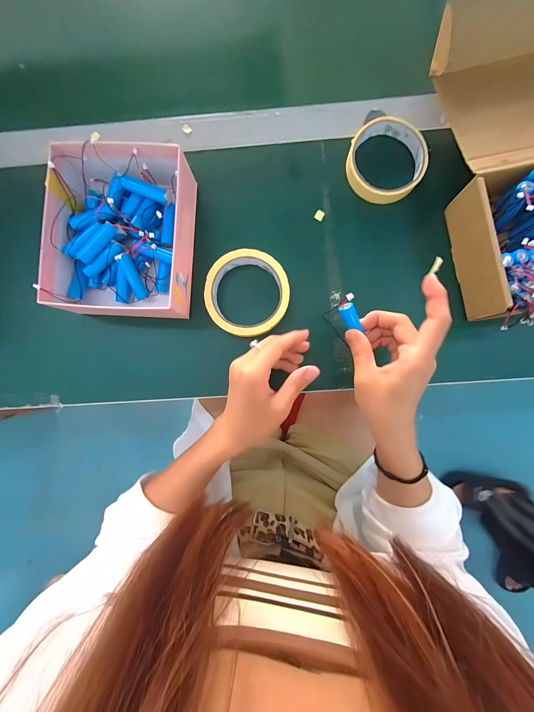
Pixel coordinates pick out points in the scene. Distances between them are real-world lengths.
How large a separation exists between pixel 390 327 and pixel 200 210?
25.6cm

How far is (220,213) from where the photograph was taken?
0.318 metres

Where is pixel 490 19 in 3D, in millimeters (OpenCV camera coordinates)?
(247, -371, 292)

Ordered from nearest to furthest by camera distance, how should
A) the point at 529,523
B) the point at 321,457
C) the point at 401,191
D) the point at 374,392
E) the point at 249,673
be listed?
the point at 249,673 → the point at 374,392 → the point at 401,191 → the point at 321,457 → the point at 529,523

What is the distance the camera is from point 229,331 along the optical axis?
29.4 centimetres

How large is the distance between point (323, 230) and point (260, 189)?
91mm

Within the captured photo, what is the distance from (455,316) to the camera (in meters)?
0.309

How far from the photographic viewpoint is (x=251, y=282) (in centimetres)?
31.8

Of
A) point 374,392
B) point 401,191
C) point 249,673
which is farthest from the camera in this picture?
point 401,191

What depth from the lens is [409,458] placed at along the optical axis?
9.81 inches

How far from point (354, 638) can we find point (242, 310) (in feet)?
0.991

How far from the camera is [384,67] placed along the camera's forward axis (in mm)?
372

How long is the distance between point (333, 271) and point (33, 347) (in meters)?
0.461

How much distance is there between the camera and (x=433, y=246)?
0.986ft

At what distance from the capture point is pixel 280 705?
0.151 meters

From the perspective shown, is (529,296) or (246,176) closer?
(529,296)

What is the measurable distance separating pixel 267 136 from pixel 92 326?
1.395 ft

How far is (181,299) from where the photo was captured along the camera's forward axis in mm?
285

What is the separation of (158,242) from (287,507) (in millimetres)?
373

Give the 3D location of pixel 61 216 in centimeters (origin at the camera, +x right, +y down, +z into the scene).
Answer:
(-21.9, -14.9, 28.2)

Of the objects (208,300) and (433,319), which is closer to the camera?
(433,319)

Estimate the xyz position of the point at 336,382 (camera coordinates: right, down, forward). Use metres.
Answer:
(0.080, 0.031, 0.307)

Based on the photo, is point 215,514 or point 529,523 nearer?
point 215,514
